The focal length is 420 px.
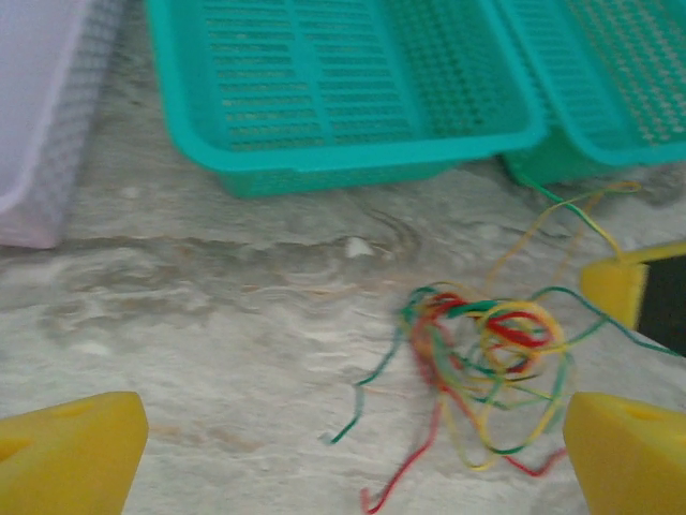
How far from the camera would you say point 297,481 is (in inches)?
10.83

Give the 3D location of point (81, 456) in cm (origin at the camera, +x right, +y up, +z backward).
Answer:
(-4.8, -3.5, -7.4)

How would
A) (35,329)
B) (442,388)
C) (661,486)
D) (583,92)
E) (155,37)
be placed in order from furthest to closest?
(583,92)
(442,388)
(35,329)
(155,37)
(661,486)

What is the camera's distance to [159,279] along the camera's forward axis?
0.296 m

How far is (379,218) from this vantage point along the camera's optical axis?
364 millimetres

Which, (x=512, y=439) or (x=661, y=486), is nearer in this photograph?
(x=661, y=486)

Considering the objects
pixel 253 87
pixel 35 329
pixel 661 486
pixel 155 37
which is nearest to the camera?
pixel 661 486

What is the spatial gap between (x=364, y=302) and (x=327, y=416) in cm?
9.0

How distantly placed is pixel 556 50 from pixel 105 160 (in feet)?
1.701

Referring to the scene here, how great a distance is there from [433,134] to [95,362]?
0.332 meters

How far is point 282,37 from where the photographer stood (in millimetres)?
401

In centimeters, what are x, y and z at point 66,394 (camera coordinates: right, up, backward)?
(-17.4, -8.4, -25.7)

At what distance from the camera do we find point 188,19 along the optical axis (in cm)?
35.7

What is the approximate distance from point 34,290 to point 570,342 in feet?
1.358

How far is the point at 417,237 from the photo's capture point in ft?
1.205

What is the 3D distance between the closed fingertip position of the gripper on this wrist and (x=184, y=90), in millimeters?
216

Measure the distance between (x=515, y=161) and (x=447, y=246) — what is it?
114mm

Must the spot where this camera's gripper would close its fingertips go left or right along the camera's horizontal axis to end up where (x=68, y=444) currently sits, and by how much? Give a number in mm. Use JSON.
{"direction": "left", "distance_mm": 49}

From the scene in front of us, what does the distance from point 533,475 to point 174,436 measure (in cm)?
26.4

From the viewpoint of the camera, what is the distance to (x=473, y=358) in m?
0.340

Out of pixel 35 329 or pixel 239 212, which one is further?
pixel 239 212

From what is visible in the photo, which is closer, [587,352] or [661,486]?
[661,486]

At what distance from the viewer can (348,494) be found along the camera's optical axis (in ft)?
0.921

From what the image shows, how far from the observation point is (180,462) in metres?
0.260

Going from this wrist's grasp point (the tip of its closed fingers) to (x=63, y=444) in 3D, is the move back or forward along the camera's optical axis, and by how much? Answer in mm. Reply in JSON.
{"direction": "back", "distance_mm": 23}

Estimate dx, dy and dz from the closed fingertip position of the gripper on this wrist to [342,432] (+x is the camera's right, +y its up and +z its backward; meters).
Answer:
(-0.005, -0.087, -0.200)

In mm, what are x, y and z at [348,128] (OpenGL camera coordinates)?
(1, 119, -384)
